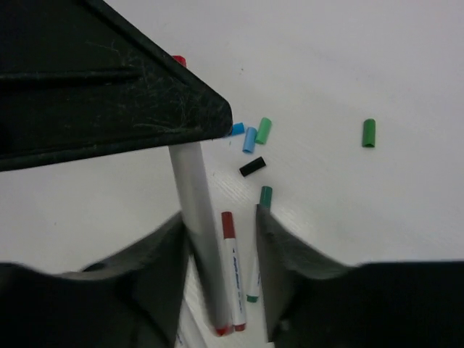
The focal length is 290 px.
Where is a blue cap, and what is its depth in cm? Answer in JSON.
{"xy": [249, 144], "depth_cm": 33.9}
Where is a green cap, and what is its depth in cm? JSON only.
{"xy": [264, 126], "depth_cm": 34.0}
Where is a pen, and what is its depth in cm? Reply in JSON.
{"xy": [239, 313], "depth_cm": 28.8}
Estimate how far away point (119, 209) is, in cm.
36.5
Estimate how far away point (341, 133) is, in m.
0.321
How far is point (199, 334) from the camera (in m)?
0.294
